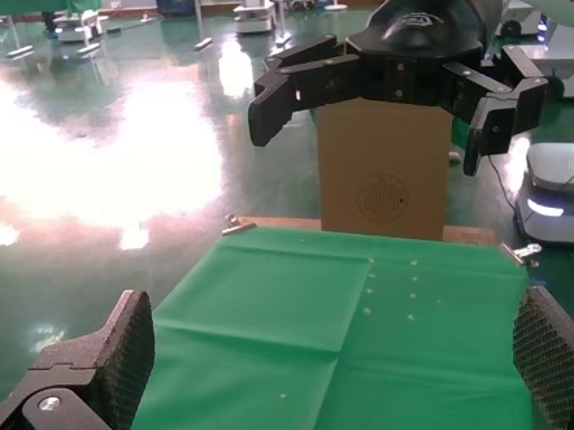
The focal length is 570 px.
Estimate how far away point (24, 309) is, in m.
1.862
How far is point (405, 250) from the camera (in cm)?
101.5
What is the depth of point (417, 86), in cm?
32.4
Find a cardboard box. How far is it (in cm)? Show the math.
Position in the image: (385, 139)
Edges: (318, 164), (447, 173)
Size in the image = √((447 − 318)² + (173 − 164)²) = 129 px
Actual size ≈ 35.2 cm
Depth = focal length × actual size ÷ size in the image = 570 × 35.2 ÷ 129 = 155.5 cm
